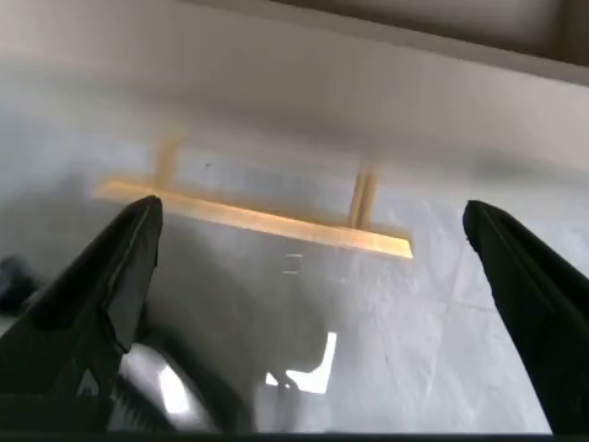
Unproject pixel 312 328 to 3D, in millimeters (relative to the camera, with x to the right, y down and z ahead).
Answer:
(28, 167, 630)

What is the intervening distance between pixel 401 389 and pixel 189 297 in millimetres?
360

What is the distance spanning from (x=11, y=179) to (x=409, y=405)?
69.9 cm

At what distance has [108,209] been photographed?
0.598m

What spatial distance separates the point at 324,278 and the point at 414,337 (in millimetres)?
168

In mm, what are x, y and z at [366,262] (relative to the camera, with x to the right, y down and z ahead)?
(109, 62, 612)

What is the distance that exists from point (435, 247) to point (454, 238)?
34 mm

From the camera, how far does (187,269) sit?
2.021 feet

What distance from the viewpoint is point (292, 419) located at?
0.641 meters

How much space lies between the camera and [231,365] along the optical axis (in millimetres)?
644

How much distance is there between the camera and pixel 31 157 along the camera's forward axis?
0.589 meters

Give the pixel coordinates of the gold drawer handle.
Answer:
(252, 221)

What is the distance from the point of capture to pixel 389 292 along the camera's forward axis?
0.618m

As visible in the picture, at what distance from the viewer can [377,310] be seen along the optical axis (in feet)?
2.031

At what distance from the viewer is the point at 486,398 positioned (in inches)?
24.75
